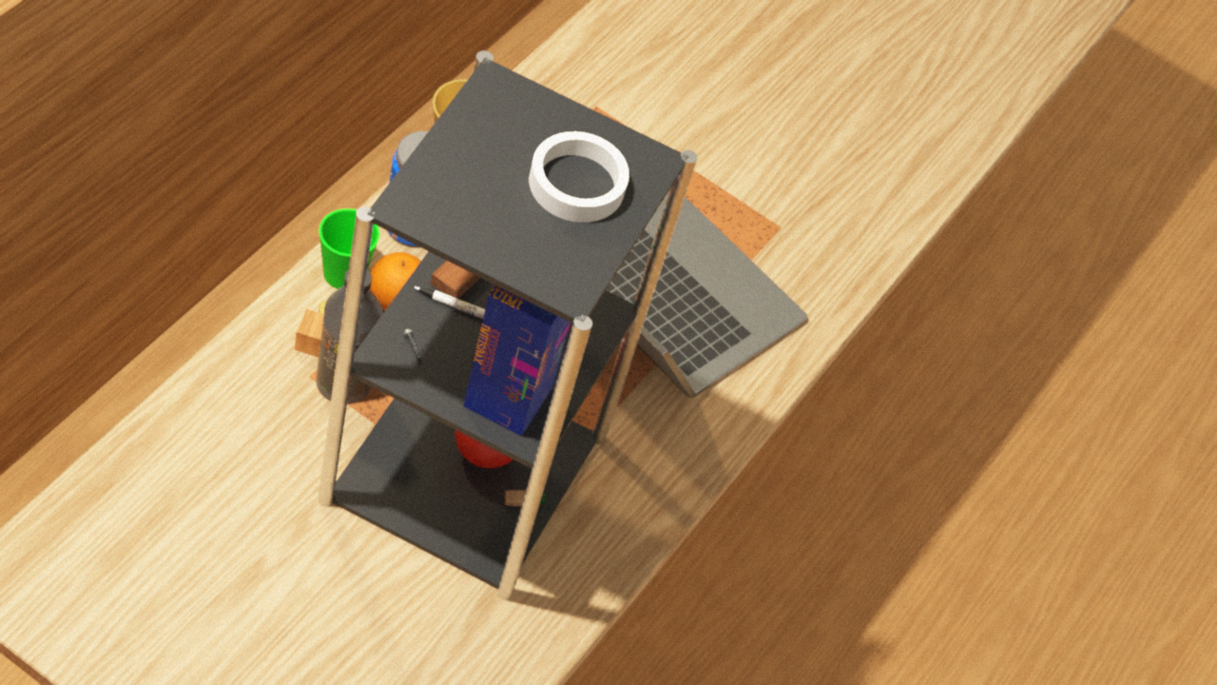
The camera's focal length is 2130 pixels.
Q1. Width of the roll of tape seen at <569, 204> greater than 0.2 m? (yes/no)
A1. no

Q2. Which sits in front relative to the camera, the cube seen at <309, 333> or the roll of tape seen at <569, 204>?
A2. roll of tape

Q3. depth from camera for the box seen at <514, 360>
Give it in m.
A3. 2.12

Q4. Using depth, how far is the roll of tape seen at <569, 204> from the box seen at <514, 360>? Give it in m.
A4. 0.18

